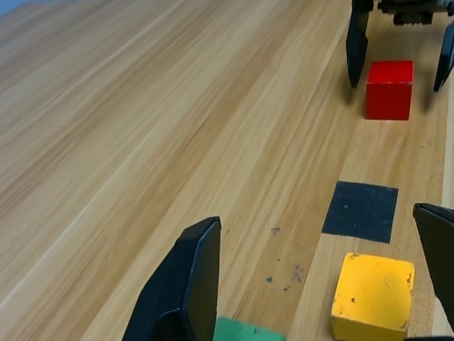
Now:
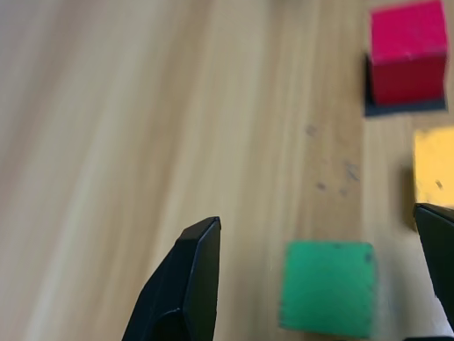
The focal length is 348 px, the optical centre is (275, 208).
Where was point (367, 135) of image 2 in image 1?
[320, 247]
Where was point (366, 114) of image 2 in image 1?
[324, 229]
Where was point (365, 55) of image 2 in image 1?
[338, 183]
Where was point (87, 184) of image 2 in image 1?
[76, 223]
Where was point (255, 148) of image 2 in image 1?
[227, 232]
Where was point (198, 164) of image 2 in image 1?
[174, 233]
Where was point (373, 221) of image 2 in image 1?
[303, 321]
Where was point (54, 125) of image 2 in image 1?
[71, 168]
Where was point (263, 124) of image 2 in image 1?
[240, 215]
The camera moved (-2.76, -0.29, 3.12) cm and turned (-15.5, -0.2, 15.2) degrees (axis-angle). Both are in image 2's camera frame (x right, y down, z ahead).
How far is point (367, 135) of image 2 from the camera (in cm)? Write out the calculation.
In image 1: (320, 247)
Lens distortion: small
Corrected for the turn = (320, 247) rotated by (15.5, 0.2, -15.2) degrees = (318, 140)
Disparity in x = 318 - 367 = -49 px
Pixels from centre = 318 - 275 = 43 px
Depth = (focal length * move right - pixels from centre * move ahead) / disparity = (348 * (-2.76) - 43 * 3.12) / (-49) = (-960.48 - 134.16) / (-49) = -1094.64 / (-49) = 22.3 cm
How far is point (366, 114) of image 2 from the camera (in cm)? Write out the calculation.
In image 1: (324, 229)
Lens distortion: small
Corrected for the turn = (324, 229) rotated by (15.5, 0.2, -15.2) degrees = (318, 121)
Disparity in x = 318 - 366 = -48 px
Pixels from centre = 318 - 275 = 43 px
Depth = (focal length * move right - pixels from centre * move ahead) / disparity = (348 * (-2.76) - 43 * 3.12) / (-48) = (-960.48 - 134.16) / (-48) = -1094.64 / (-48) = 22.8 cm
